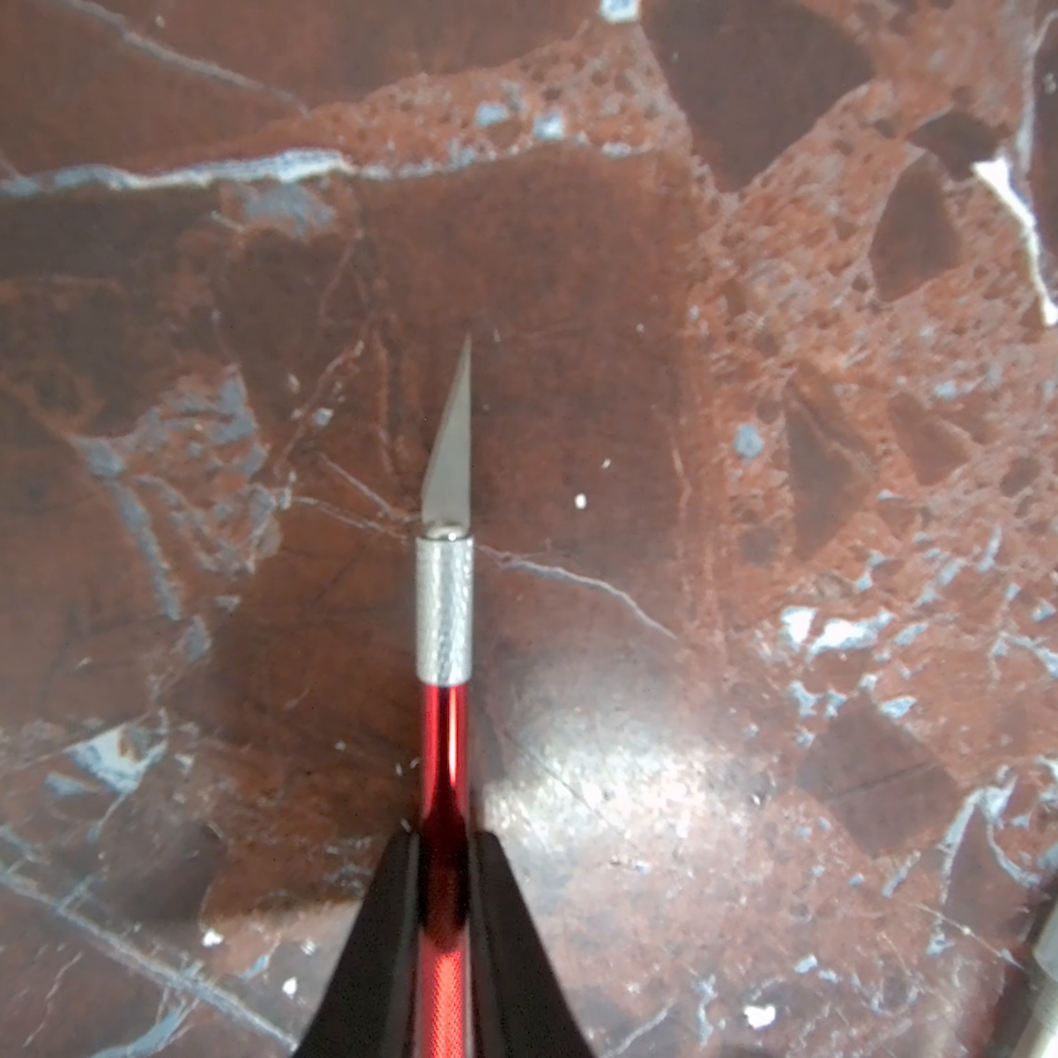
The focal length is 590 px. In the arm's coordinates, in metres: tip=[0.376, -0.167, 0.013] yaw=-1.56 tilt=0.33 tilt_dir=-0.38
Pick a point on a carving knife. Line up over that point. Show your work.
Carving knife: pixel (443, 733)
Going straight down, the gripper lands at: (442, 862)
Gap right in the picture ≈ -0.001 m
Gap up in the picture ≈ 0.022 m
Picture right, in the arm's axes = (cos(yaw), sin(yaw)) = (cos(-1.56), sin(-1.56)) = (0.011, -1.000)
Picture up, in the arm's axes = (-sin(yaw), cos(yaw)) = (1.000, 0.011)
Move = gap right * picture right + gap up * picture up = -0.001 * (0.011, -1.000) + 0.022 * (1.000, 0.011) = (0.022, 0.001) m
Goal = tip + move = (0.376, -0.167) + (0.022, 0.001) = (0.398, -0.166) m
Length of the move = sqrt(0.022^2 + 0.001^2) = 0.022 m
Already lined up (within 0.02 m)? 0.022 >= 0.02, so no
